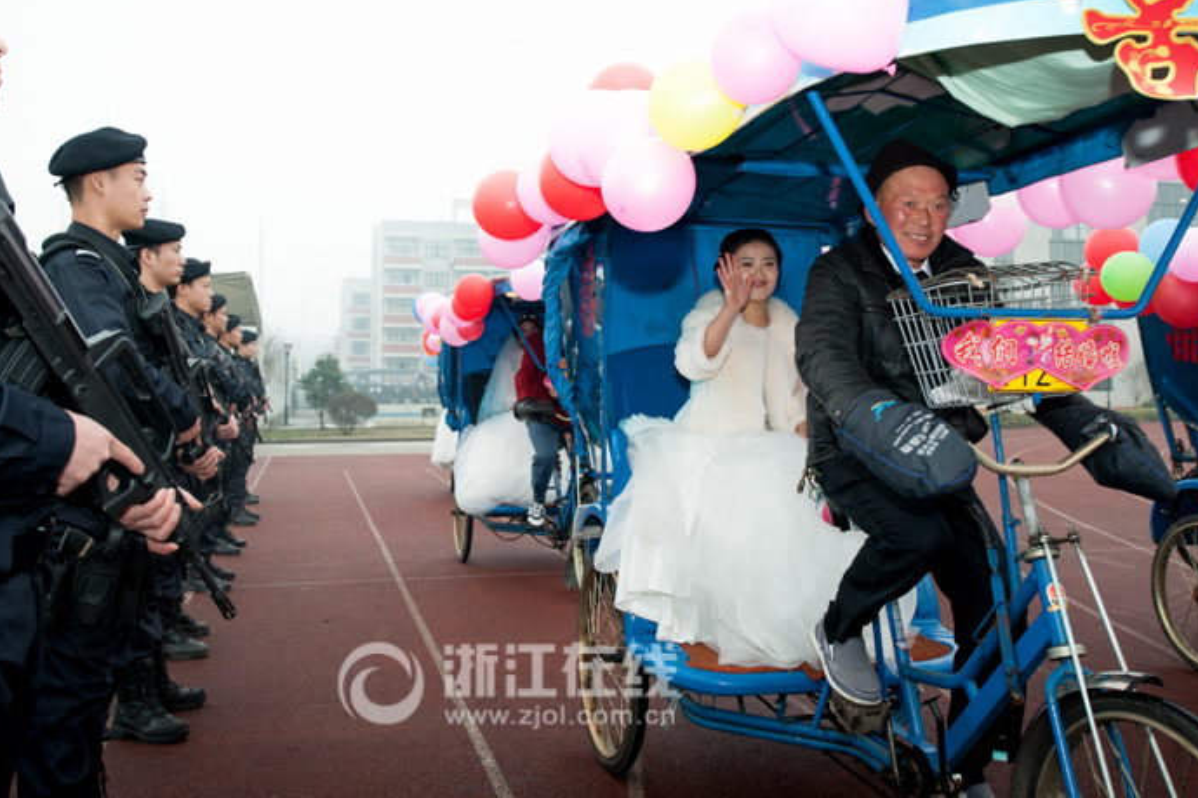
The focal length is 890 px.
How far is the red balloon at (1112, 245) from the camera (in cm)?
510.2
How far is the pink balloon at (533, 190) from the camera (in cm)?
451.2
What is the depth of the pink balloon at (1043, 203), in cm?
423.8
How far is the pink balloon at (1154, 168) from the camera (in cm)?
319.8
